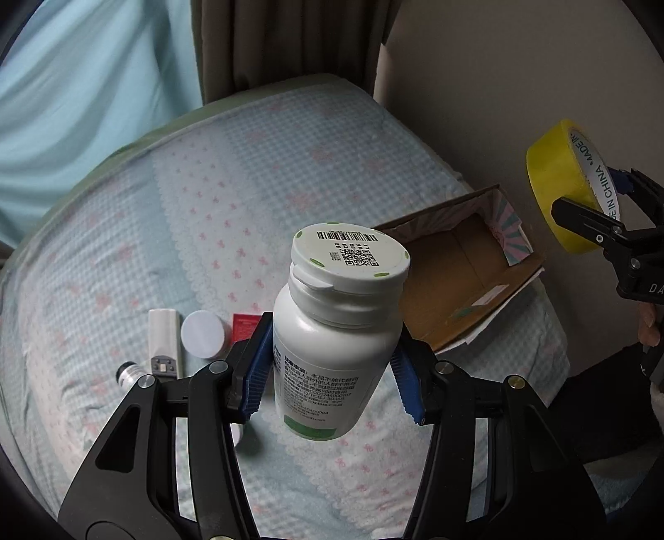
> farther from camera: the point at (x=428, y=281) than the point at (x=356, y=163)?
no
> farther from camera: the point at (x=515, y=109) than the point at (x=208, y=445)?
yes
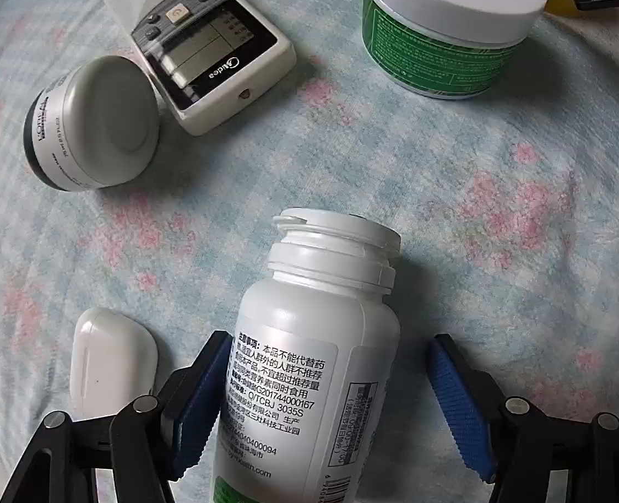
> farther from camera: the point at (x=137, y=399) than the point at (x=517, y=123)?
no
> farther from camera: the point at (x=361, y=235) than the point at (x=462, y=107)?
no
